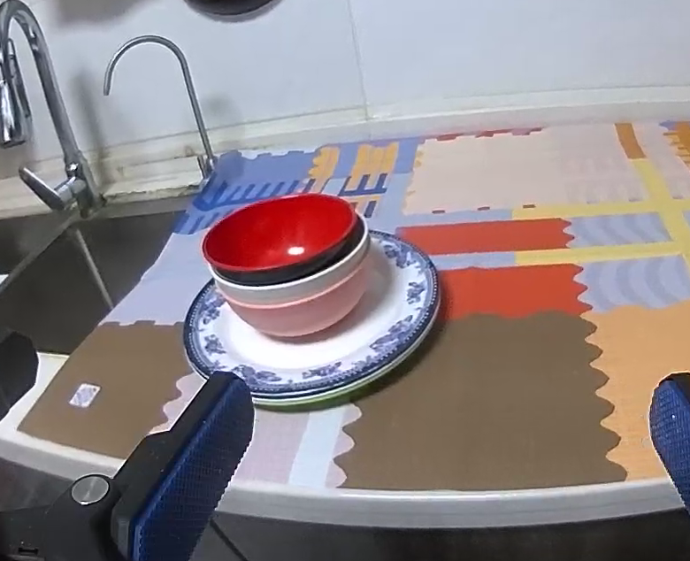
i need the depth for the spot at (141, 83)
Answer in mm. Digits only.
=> 822
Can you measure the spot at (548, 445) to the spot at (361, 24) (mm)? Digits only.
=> 603
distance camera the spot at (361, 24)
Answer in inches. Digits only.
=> 27.3
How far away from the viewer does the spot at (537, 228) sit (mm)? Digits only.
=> 518
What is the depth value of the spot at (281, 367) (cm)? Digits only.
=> 40.5
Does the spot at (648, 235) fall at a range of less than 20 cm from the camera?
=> no
